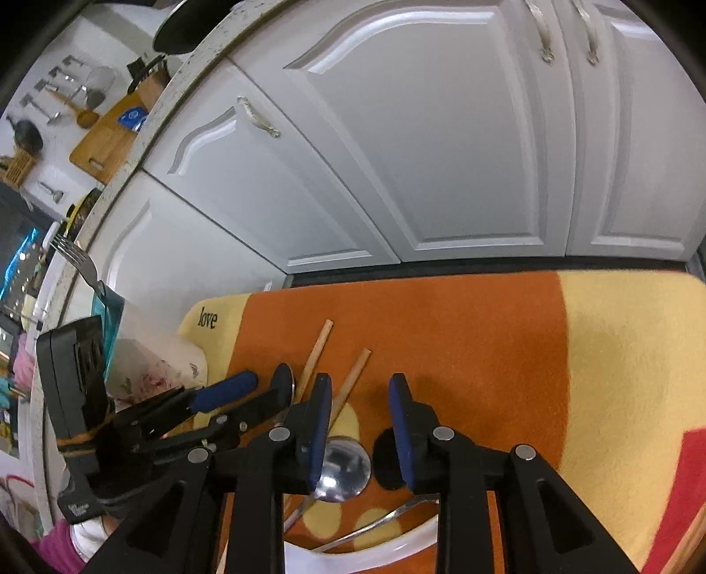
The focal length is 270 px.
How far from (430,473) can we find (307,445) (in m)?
0.04

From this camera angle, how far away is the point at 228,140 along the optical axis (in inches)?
16.16

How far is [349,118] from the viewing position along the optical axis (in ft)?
1.14

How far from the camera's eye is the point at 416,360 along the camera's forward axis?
14.8 centimetres

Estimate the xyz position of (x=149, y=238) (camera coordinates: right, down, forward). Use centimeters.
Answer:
(-53.8, -19.6, 54.2)

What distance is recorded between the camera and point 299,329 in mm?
204

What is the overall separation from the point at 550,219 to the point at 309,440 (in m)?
0.58

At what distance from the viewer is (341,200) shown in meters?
0.55

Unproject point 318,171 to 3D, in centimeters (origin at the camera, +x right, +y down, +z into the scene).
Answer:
(-7.3, -27.7, 47.9)

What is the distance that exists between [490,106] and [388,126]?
16.1cm

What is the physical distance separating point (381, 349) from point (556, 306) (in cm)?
10.5

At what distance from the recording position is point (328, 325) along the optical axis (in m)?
0.19

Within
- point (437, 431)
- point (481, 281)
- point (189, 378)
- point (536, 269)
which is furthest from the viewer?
point (536, 269)

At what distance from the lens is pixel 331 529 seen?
12.8 centimetres

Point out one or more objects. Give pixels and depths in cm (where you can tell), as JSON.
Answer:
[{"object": "smaller spoon", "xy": [347, 468], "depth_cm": 14.0}, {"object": "fork", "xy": [76, 261]}]

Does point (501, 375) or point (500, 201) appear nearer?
point (501, 375)

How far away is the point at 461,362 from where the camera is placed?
0.14 meters

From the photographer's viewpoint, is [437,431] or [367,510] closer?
[437,431]
